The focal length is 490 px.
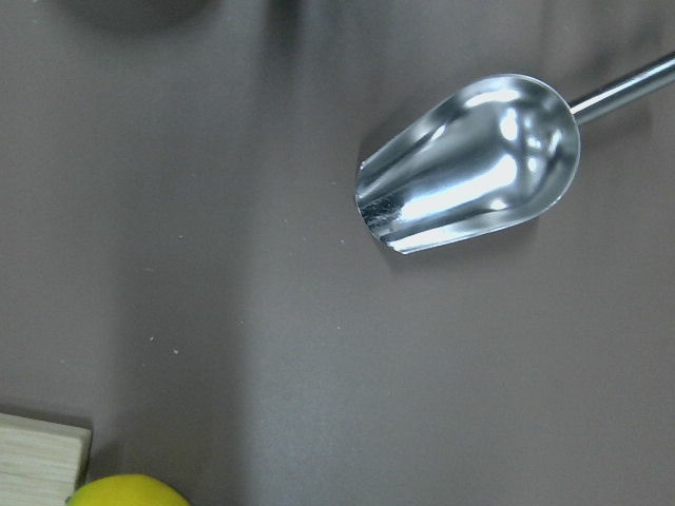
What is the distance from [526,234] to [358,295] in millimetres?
131

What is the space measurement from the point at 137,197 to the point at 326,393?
7.60 inches

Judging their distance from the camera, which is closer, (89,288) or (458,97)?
(458,97)

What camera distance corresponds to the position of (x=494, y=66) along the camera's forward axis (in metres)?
0.347

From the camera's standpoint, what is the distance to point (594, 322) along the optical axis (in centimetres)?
36.2

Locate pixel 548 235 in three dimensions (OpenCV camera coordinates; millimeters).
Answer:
(154, -12, 356)

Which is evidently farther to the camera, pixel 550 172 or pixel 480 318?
pixel 480 318

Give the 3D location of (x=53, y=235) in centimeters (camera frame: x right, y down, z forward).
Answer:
(-19.8, -1.1, 33.8)

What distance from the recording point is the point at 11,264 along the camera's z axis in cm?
33.7

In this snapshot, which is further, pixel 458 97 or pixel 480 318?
pixel 480 318

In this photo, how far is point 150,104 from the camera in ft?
1.103

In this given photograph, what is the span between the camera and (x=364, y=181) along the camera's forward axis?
0.339 metres

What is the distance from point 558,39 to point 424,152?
13.3 cm

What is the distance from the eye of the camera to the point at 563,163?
31.6 cm

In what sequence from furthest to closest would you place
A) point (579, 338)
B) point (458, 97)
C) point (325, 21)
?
point (579, 338), point (325, 21), point (458, 97)

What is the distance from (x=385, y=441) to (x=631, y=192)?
25.7cm

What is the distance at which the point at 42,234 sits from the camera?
1.106 ft

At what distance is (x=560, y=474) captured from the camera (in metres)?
0.368

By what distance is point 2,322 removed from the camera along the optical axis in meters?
0.339

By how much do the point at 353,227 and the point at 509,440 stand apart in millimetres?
198

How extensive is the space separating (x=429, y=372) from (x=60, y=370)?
26.3 cm

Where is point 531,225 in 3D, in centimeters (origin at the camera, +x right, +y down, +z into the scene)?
(14.0, -1.9, 35.5)

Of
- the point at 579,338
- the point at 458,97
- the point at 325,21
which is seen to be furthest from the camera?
the point at 579,338
